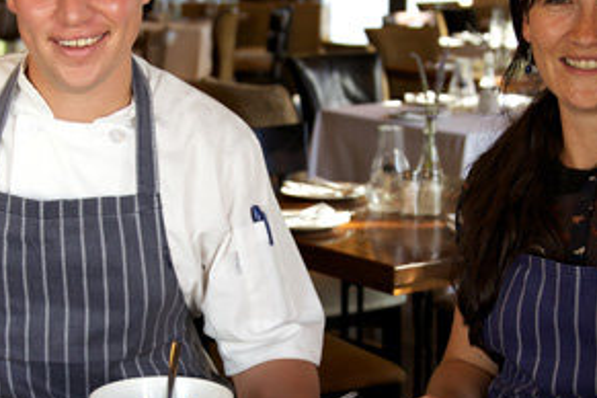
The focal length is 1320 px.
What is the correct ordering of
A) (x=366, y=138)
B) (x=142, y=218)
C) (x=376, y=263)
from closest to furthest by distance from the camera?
(x=142, y=218)
(x=376, y=263)
(x=366, y=138)

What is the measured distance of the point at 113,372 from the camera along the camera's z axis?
1871 millimetres

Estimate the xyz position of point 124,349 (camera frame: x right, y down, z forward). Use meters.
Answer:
(-0.25, 0.22, 1.88)

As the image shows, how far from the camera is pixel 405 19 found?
34.4 ft

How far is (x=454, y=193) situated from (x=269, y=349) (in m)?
1.53

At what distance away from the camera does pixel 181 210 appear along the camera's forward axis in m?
1.89

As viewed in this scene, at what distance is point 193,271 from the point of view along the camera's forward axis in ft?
6.31

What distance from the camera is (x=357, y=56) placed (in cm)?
617

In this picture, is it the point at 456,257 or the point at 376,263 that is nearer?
the point at 456,257

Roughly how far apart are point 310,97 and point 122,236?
4.01m

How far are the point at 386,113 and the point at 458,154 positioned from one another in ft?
2.09

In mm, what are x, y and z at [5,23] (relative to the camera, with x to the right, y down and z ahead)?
(-2403, -1433, 10908)

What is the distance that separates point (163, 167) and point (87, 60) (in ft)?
0.62

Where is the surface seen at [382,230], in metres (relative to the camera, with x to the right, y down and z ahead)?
(0.20, 0.08, 3.11)

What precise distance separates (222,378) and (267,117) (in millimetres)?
2469

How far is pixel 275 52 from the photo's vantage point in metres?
11.0

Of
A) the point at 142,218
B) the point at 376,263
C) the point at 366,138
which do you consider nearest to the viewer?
the point at 142,218

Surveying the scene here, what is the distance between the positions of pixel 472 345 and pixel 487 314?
89mm

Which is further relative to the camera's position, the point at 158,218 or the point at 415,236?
the point at 415,236

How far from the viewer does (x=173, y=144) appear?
6.28 ft

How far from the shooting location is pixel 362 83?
20.1 ft

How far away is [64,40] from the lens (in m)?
1.80
